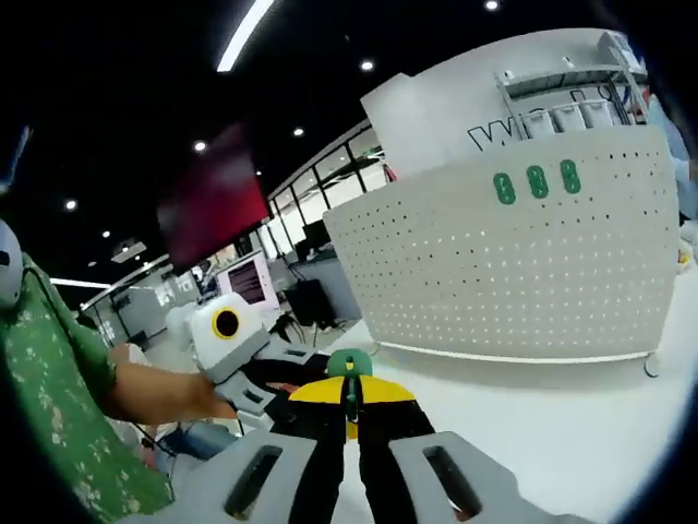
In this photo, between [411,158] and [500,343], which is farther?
[411,158]

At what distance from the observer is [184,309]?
17.8 centimetres

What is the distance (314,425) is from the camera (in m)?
0.062

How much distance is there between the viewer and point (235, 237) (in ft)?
2.181

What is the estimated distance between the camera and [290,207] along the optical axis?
5.584m

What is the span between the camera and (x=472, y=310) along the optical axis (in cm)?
36.7

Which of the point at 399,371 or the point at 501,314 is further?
the point at 399,371

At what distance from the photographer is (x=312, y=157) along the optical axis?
4.263 m

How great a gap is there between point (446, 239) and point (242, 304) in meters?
0.307

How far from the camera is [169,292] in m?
4.128

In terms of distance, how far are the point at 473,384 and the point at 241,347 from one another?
38.3cm

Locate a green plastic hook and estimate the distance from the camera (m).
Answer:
(349, 366), 0.124 m

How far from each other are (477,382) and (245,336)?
38.7 cm

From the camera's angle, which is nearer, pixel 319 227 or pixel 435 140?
pixel 435 140

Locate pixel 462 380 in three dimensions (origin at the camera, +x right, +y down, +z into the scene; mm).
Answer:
(207, 208, 362)

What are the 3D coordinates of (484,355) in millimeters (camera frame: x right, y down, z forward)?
(262, 170, 381)

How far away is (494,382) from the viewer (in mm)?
319

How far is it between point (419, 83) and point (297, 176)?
3.618 meters
